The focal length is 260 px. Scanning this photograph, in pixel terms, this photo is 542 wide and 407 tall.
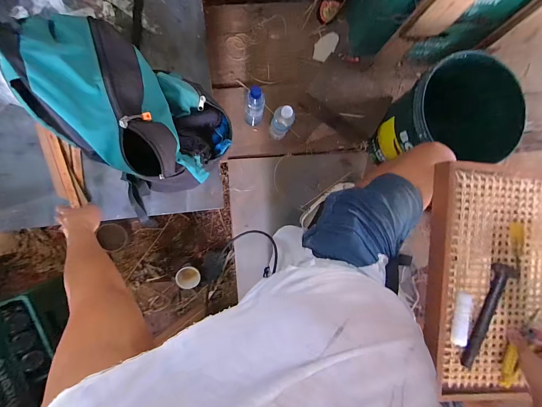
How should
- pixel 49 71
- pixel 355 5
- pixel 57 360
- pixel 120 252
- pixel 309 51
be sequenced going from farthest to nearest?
pixel 120 252 > pixel 309 51 > pixel 355 5 > pixel 49 71 > pixel 57 360

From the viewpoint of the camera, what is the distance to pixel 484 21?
834mm

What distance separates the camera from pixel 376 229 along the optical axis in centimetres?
51.8

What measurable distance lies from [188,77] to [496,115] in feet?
2.737

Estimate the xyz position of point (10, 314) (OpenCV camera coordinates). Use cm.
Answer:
(-82.4, 35.0, 82.4)

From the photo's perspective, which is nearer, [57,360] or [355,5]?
[57,360]

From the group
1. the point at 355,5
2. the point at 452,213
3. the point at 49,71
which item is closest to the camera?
the point at 49,71

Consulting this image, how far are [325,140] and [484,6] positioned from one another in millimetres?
596

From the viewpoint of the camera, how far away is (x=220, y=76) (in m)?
0.939

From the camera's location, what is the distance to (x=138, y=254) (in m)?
1.130

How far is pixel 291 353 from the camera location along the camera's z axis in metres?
0.228

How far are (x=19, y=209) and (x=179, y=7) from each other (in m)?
0.694

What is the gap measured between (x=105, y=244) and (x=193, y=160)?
0.777 metres

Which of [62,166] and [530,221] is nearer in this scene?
[530,221]

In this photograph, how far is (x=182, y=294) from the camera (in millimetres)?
1143

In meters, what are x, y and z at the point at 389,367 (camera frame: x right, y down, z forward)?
(0.125, 0.172, 0.274)

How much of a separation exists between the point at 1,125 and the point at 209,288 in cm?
87.9

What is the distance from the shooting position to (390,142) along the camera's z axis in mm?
854

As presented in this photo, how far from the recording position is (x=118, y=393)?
168 mm

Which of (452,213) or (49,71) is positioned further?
(452,213)

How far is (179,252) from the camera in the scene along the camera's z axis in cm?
117.0

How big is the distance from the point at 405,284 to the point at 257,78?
968mm

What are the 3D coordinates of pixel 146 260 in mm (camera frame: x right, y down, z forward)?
(-546, 248, 1140)
